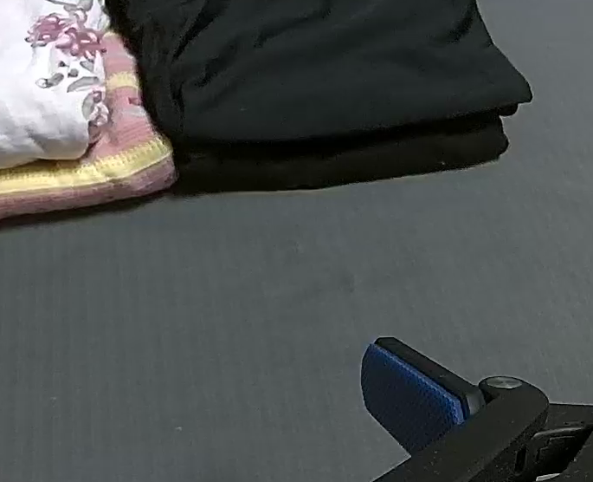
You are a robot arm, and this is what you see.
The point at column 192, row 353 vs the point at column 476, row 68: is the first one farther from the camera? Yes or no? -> No
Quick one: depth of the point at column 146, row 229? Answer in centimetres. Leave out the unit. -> 31.2
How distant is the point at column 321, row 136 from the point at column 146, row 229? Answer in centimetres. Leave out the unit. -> 9.7
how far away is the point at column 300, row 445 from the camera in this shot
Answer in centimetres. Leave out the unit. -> 25.0
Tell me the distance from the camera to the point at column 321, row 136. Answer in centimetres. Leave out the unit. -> 30.9
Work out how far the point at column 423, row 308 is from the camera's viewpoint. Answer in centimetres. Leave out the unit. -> 29.2
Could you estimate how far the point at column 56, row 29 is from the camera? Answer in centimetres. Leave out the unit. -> 28.1
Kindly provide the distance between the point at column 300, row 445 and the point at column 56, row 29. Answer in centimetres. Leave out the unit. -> 21.8
